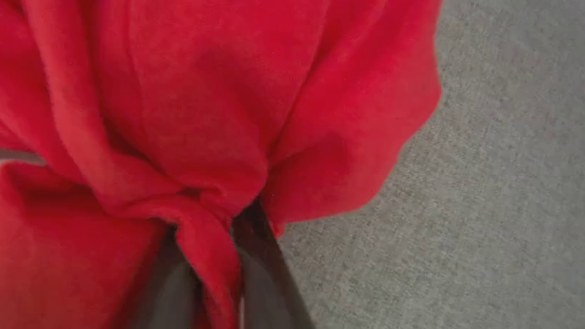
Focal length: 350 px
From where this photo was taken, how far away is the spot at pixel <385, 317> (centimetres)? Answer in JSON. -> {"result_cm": 12.9}
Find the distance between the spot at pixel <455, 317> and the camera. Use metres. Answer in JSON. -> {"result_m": 0.137}
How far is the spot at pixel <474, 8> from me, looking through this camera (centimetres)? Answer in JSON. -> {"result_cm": 15.9}
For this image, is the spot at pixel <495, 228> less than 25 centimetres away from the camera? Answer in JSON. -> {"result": true}
